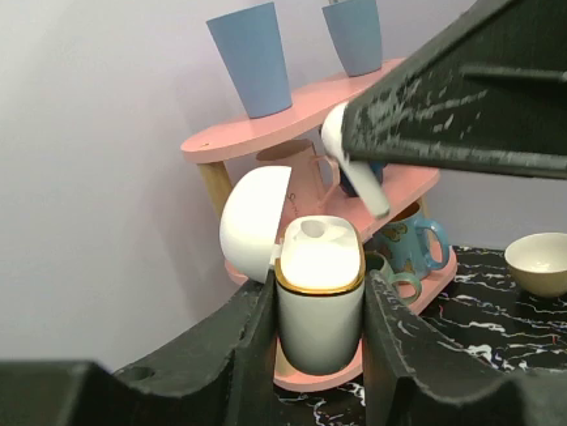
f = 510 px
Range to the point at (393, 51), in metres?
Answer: 0.915
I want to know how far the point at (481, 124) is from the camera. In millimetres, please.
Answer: 128
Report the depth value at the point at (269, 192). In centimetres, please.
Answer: 13.4
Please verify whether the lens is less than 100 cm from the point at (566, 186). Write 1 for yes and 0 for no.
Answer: 1
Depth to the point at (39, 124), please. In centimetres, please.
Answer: 60.5
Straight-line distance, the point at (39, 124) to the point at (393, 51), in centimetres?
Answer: 60.3
